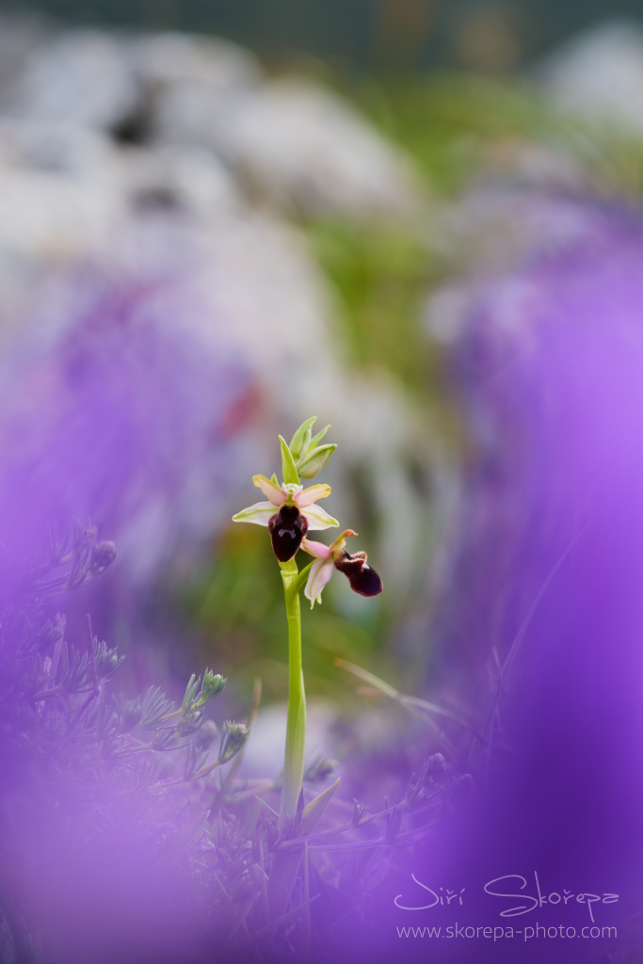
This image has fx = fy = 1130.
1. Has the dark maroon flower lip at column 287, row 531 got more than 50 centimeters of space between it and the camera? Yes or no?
no
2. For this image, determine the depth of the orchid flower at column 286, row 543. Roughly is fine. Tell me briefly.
29 centimeters or so.
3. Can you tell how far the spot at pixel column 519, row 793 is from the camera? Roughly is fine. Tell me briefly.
That's 25 centimeters.
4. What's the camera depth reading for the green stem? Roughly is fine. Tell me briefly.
That's 29 centimeters.
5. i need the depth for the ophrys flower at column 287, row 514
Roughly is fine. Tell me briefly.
30 centimeters.
